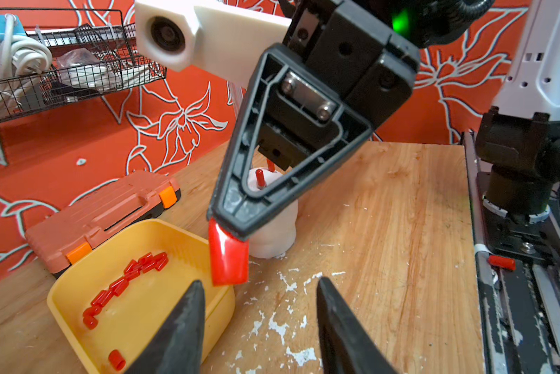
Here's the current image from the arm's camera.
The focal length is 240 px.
**Question:** In a straight line, how far is the yellow tray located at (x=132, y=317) from the fingertips?
**Answer:** roughly 13.1 inches

**Question:** wrist view, fingers at the tiny red plastic tube sleeve located at (x=115, y=358), up or down?
**Answer:** Direction: down.

**Question:** If the hand keeps moving straight where it points, how far until the fingertips are level with the tiny red plastic tube sleeve located at (x=115, y=358)?
**Answer:** About 3.4 inches.

**Question:** Is the gripper currently to the right of the tiny red plastic tube sleeve located at (x=115, y=358), so that it must move left? (Y/N)
**Answer:** Y

